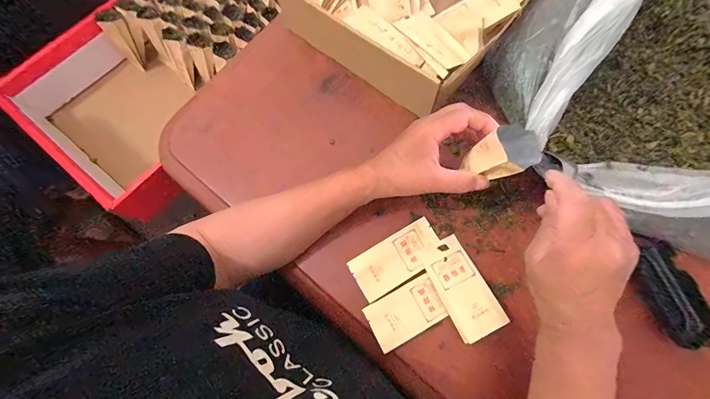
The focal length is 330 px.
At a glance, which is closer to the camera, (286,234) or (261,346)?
(261,346)

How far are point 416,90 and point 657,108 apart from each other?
32.4 centimetres

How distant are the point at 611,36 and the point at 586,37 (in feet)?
0.079

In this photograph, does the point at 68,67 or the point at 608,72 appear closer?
the point at 608,72

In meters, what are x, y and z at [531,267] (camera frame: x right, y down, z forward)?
(0.155, 0.060, 0.287)

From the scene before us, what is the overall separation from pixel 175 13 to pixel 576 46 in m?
0.641

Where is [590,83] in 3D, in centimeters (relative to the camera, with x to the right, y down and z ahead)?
(27.5, -13.5, 38.3)

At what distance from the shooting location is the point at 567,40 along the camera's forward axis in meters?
0.339

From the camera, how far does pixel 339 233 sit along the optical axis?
40.6 cm

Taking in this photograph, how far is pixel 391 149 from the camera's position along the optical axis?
1.100ft

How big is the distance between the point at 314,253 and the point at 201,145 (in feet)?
0.754

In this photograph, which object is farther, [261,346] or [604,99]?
[604,99]

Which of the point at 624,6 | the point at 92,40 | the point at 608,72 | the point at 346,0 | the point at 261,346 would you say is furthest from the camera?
the point at 92,40

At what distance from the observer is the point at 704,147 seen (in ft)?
1.138

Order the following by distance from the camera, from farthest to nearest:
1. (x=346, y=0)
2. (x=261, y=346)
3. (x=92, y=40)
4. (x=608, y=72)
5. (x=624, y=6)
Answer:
(x=92, y=40) > (x=346, y=0) > (x=608, y=72) > (x=624, y=6) > (x=261, y=346)

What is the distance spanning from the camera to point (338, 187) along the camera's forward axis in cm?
34.5

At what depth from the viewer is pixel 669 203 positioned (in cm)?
31.6

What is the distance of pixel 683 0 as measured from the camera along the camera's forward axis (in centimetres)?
33.8

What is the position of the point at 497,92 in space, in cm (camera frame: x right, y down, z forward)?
(18.0, -13.6, 41.4)

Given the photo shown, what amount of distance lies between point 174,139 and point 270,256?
245 millimetres

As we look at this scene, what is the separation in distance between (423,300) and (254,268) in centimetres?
19.2

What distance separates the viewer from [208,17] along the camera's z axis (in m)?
0.583

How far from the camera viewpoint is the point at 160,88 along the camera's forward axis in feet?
2.214
